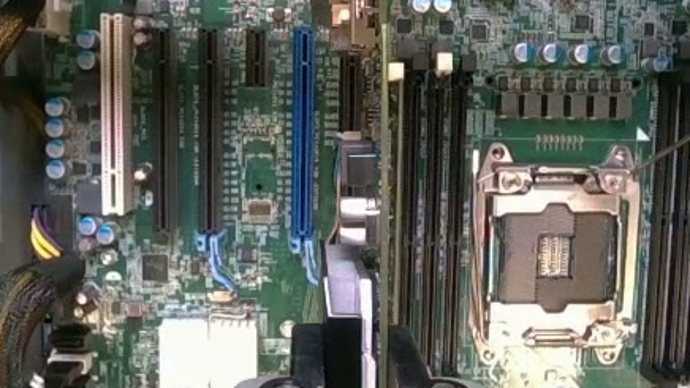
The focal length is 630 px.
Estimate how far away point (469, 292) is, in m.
0.286
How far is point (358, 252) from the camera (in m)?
0.166
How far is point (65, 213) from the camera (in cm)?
27.0
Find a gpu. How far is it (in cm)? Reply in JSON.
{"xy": [347, 227], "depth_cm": 16.9}
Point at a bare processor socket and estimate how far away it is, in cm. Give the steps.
Position in the image: (557, 249)
Edge pixels: (552, 344), (557, 167)
Apparent span = sqrt((557 - 552)^2 + (344 - 167)^2) = 177 px
Actual span: about 8.1 cm
Depth = focal length * actual span / apparent span = 630 * 8.1 / 177 = 28.8 cm
